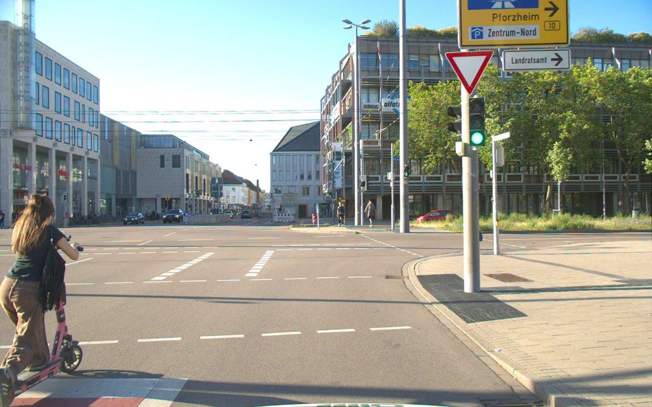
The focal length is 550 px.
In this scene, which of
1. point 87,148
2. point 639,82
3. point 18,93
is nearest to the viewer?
point 639,82

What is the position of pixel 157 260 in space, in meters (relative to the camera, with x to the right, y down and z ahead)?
(-4.95, 1.63, 15.58)

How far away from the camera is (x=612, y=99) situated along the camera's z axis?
201 feet

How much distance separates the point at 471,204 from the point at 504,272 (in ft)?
194

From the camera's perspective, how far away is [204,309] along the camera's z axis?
317 inches

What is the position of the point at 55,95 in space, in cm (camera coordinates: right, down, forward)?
(-3508, -1267, 6962)

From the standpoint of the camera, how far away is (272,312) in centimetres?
781

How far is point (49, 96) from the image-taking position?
68271mm

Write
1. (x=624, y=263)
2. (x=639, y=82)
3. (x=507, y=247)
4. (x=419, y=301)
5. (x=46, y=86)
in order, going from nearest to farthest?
(x=419, y=301), (x=624, y=263), (x=507, y=247), (x=639, y=82), (x=46, y=86)

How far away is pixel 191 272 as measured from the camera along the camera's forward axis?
12.5 metres

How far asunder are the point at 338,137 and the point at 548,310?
60968 mm

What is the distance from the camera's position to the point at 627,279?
1065 cm

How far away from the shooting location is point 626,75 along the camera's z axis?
193ft

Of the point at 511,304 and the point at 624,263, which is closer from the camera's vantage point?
the point at 511,304

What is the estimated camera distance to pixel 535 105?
62504 mm

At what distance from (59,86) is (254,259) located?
217 ft

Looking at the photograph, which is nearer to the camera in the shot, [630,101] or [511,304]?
[511,304]

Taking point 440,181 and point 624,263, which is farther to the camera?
point 440,181

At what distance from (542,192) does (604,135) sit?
540 inches

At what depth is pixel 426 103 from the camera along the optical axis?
55118 mm

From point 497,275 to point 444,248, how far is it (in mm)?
7967

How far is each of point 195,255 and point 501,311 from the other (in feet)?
37.0

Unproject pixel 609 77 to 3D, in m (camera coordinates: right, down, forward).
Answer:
(29.63, -12.52, 58.49)
